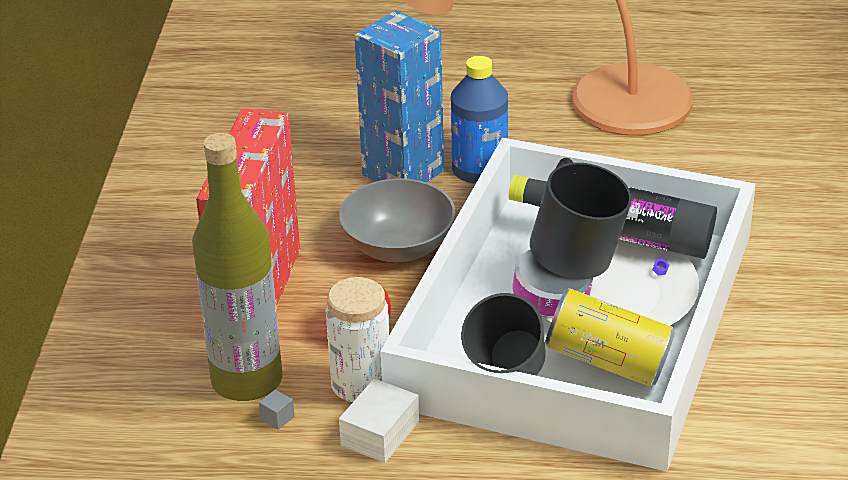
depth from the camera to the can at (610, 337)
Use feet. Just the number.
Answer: 5.9
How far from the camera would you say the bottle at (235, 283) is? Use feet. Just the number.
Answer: 5.7
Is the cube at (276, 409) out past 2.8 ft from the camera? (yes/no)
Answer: Yes.
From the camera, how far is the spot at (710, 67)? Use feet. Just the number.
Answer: 7.6
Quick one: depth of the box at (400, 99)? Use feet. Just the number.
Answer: 6.6
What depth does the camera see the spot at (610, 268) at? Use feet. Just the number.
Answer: 6.5
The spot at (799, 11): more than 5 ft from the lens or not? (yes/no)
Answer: Yes.
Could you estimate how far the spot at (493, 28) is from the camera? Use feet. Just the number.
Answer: 7.9
